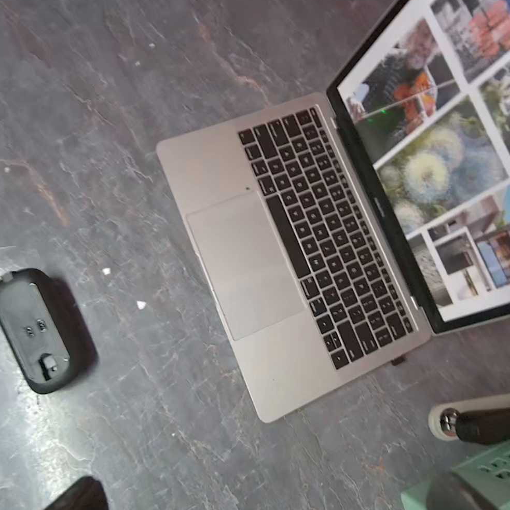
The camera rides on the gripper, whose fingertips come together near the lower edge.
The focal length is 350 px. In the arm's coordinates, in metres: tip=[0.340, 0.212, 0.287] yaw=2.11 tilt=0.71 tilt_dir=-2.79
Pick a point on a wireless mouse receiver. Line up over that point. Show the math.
Wireless mouse receiver: at (397, 362)
Going straight down, the gripper lands at: (223, 414)
Error right in the picture ~ 0.190 m
Error up in the picture ~ 0.052 m
Picture right, in the arm's axes = (cos(yaw), sin(yaw)) = (cos(2.11), sin(2.11)) = (-0.513, 0.858)
Picture up, in the arm's axes = (-sin(yaw), cos(yaw)) = (-0.858, -0.513)
Move = error right * picture right + error up * picture up = 0.190 * (-0.513, 0.858) + 0.052 * (-0.858, -0.513) = (-0.142, 0.136) m
Target = tip + move = (0.340, 0.212) + (-0.142, 0.136) = (0.198, 0.348) m
Length of the move = sqrt((-0.142)**2 + 0.136**2) = 0.197 m
Lined up before moving (within 0.02 m)? 0.197 >= 0.02, so no
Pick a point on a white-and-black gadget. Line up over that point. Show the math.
White-and-black gadget: at (498, 416)
Going straight down, the gripper lands at: (223, 414)
Error right in the picture ~ 0.262 m
Error up in the picture ~ 0.002 m
Picture right, in the arm's axes = (cos(yaw), sin(yaw)) = (cos(2.11), sin(2.11)) = (-0.513, 0.858)
Picture up, in the arm's axes = (-sin(yaw), cos(yaw)) = (-0.858, -0.513)
Move = error right * picture right + error up * picture up = 0.262 * (-0.513, 0.858) + 0.002 * (-0.858, -0.513) = (-0.136, 0.224) m
Target = tip + move = (0.340, 0.212) + (-0.136, 0.224) = (0.204, 0.436) m
Length of the move = sqrt((-0.136)**2 + 0.224**2) = 0.262 m
Lined up before moving (within 0.02 m)? 0.262 >= 0.02, so no
